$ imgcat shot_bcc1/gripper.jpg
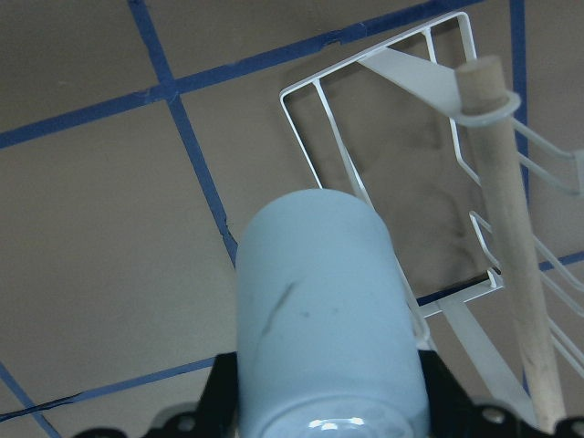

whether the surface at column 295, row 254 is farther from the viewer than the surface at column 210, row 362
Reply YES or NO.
NO
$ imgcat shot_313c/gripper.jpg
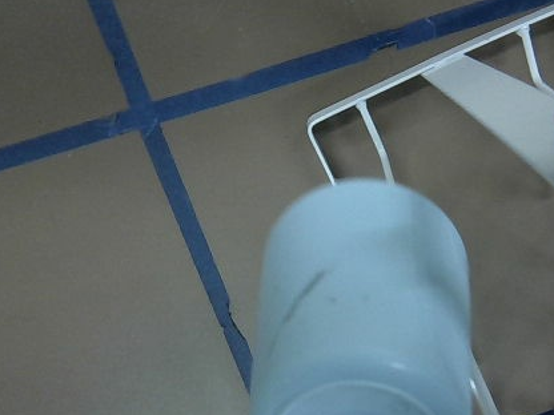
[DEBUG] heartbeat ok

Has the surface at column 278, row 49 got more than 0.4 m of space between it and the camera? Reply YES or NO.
NO
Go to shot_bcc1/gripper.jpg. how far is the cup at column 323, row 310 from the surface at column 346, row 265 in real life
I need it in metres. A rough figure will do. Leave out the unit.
0.02
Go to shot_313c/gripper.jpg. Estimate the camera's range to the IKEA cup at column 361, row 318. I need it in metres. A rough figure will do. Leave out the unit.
0.16
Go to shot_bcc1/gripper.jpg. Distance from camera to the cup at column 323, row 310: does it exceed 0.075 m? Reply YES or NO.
YES
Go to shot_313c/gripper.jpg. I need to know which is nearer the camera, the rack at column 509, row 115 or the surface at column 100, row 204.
rack at column 509, row 115
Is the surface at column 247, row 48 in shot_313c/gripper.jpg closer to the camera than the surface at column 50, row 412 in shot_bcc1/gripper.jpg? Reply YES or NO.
YES
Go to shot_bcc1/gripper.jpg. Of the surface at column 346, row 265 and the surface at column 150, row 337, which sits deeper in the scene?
surface at column 150, row 337
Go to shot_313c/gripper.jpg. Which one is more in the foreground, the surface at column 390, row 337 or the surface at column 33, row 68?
surface at column 390, row 337
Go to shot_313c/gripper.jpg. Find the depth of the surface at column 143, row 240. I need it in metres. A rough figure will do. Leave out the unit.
0.32
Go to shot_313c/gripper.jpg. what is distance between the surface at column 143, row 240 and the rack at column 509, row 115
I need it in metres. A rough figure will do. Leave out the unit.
0.20
